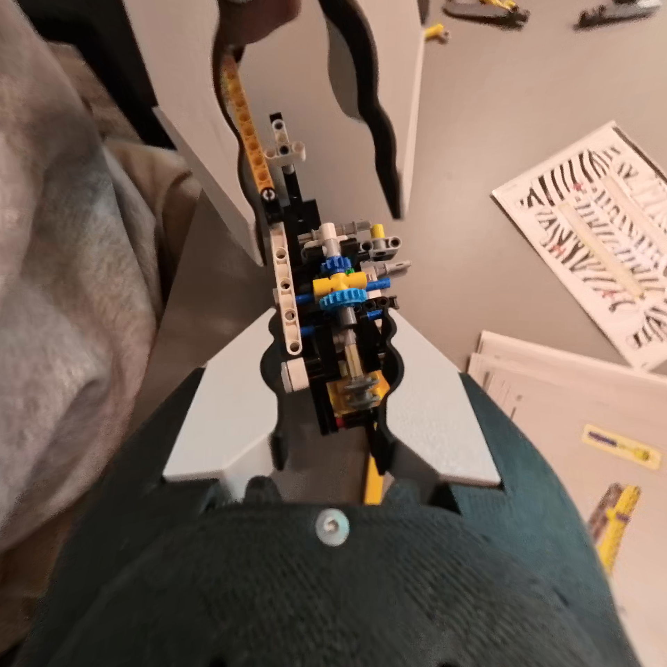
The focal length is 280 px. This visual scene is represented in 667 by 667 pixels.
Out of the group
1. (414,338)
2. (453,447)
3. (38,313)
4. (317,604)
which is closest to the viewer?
(317,604)

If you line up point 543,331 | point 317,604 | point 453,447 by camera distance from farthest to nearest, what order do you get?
point 543,331 → point 453,447 → point 317,604

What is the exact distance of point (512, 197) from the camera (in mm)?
190

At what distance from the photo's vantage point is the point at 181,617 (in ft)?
0.13

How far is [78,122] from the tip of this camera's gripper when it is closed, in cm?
17.6

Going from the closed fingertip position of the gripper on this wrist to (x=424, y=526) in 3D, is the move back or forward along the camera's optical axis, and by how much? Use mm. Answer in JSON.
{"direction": "back", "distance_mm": 103}

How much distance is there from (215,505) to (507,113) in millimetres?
285

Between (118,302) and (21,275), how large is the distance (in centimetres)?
4.1

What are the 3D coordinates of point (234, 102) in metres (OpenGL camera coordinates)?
(-0.049, 0.115, -0.139)

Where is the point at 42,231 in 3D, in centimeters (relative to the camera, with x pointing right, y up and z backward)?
(-15.2, 5.3, -14.6)

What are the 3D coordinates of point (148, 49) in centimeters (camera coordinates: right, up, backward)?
(-5.4, 8.2, -8.1)

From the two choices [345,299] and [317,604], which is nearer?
[317,604]

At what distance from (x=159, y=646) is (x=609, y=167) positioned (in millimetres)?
304

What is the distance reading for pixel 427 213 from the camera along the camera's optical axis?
0.19 m

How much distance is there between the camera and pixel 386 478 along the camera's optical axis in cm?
16.3

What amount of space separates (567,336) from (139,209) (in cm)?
29.4

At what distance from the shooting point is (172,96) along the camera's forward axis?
3.45 inches

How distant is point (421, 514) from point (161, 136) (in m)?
0.46

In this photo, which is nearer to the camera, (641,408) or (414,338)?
(414,338)

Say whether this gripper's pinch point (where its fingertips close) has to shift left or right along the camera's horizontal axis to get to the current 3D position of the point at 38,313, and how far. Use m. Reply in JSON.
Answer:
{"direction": "left", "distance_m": 0.155}

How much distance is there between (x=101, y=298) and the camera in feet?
0.55

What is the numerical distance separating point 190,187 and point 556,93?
297 millimetres

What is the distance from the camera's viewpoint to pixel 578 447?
0.16 meters

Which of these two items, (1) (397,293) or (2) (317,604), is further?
(1) (397,293)

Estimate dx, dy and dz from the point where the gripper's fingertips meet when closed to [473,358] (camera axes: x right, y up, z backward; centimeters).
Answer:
(8.6, -3.0, -1.9)

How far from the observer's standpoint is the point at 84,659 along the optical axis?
3.7 centimetres

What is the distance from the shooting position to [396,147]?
0.11 metres
